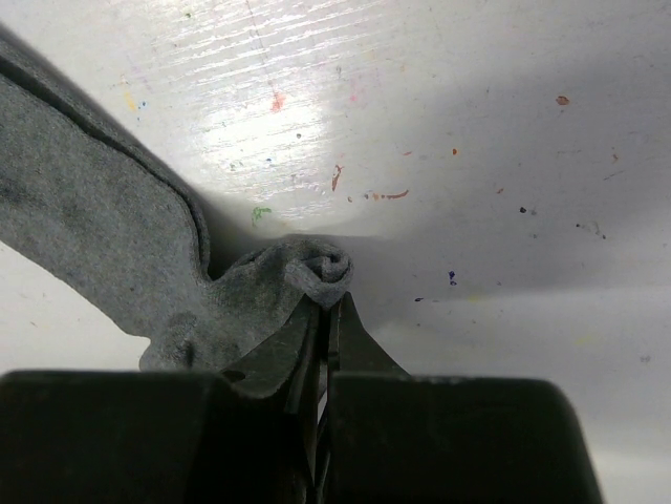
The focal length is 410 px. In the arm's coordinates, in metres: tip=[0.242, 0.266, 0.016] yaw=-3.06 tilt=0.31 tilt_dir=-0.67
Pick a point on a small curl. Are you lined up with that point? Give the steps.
Small curl: at (320, 263)
Spot straight below the gripper: (333, 288)
Gap right in the picture ~ -0.003 m
Gap up in the picture ~ 0.016 m
Picture right, in the arm's axes = (cos(yaw), sin(yaw)) = (cos(-3.06), sin(-3.06)) = (-0.997, -0.082)
Picture up, in the arm's axes = (-sin(yaw), cos(yaw)) = (0.082, -0.997)
Move = gap right * picture right + gap up * picture up = -0.003 * (-0.997, -0.082) + 0.016 * (0.082, -0.997) = (0.004, -0.016) m
New position = tip + move = (0.242, 0.266) + (0.004, -0.016) = (0.246, 0.250) m
Distance to move = sqrt(0.004**2 + (-0.016)**2) = 0.016 m
Lined up (within 0.02 m)? 0.016 < 0.02, so yes
